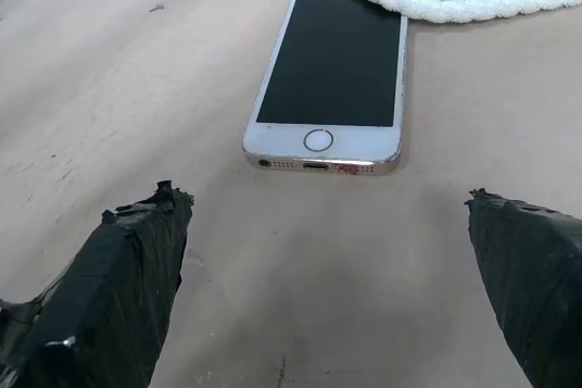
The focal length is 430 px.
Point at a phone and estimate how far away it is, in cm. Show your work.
Pixel: (327, 113)
Endpoints: (267, 69), (403, 77)
Apparent size = sqrt((403 - 267)**2 + (77 - 69)**2) = 136 px
Physical size ~ 5.4 cm
Distance = focal length * physical size / apparent size = 430 * 5.4 / 136 = 17.1 cm
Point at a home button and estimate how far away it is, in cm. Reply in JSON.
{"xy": [317, 140], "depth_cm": 14.8}
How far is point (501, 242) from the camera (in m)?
0.09
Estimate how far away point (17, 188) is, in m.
0.17
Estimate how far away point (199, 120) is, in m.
0.17
